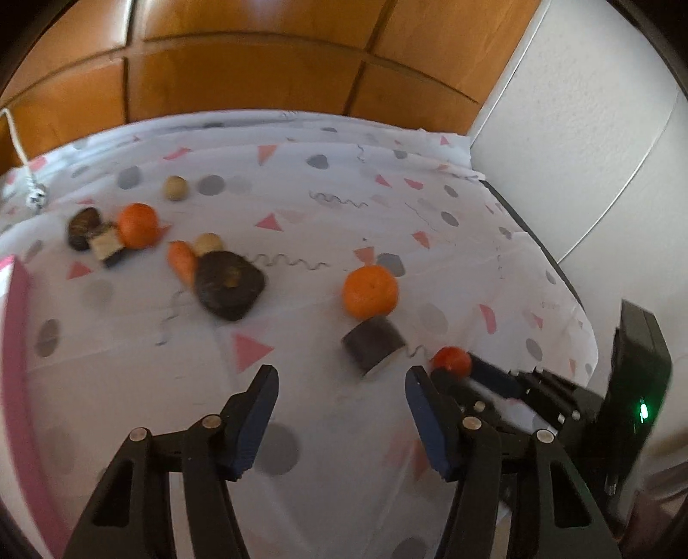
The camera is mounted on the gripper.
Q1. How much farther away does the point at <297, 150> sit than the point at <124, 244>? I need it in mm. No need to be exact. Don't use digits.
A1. one hundred thirty-two millimetres

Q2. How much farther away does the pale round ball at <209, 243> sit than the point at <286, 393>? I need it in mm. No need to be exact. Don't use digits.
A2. twenty-three millimetres

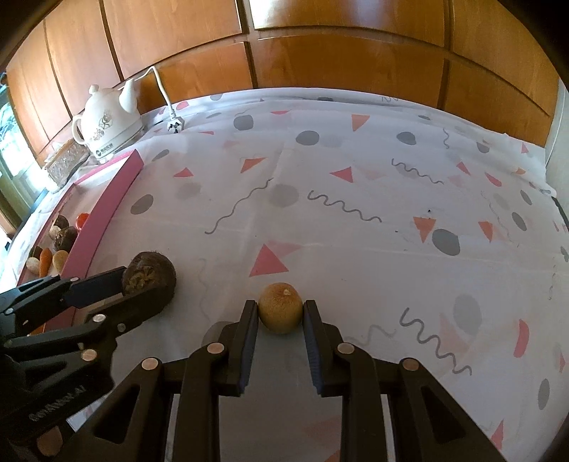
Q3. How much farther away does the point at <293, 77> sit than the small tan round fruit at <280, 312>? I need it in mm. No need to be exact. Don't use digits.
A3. two hundred twenty-one millimetres

